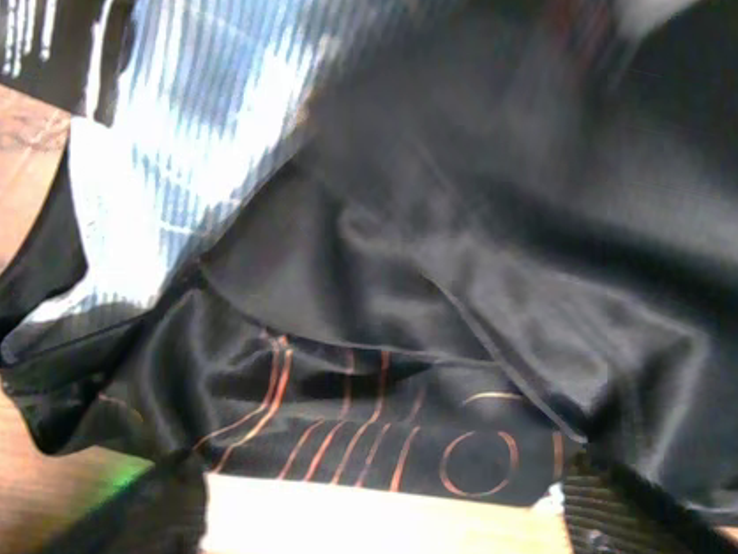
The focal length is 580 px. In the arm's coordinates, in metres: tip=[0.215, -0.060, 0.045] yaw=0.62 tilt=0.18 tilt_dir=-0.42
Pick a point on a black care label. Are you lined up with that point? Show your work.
Black care label: pixel (11, 16)
Where the gripper would land: (362, 279)
Gap right in the picture ~ -0.063 m
Gap up in the picture ~ 0.061 m
Picture right, in the arm's axes = (cos(yaw), sin(yaw)) = (cos(0.62), sin(0.62)) = (0.814, 0.581)
Picture up, in the arm's axes = (-sin(yaw), cos(yaw)) = (-0.581, 0.814)
Move = gap right * picture right + gap up * picture up = -0.063 * (0.814, 0.581) + 0.061 * (-0.581, 0.814) = (-0.087, 0.013) m
Target = tip + move = (0.215, -0.060) + (-0.087, 0.013) = (0.128, -0.047) m
Distance to move = sqrt((-0.087)**2 + 0.013**2) = 0.088 m
Lined up (within 0.02 m)? 0.088 >= 0.02, so no
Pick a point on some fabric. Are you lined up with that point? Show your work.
Fabric: pixel (541, 265)
Where the gripper would land: (362, 279)
Gap right in the picture ~ 0.045 m
Gap up in the picture ~ 0.002 m
Picture right, in the arm's axes = (cos(yaw), sin(yaw)) = (cos(0.62), sin(0.62)) = (0.814, 0.581)
Picture up, in the arm's axes = (-sin(yaw), cos(yaw)) = (-0.581, 0.814)
Move = gap right * picture right + gap up * picture up = 0.045 * (0.814, 0.581) + 0.002 * (-0.581, 0.814) = (0.035, 0.028) m
Target = tip + move = (0.215, -0.060) + (0.035, 0.028) = (0.250, -0.032) m
Distance to move = sqrt(0.035**2 + 0.028**2) = 0.045 m
Lined up (within 0.02 m)? 0.045 >= 0.02, so no
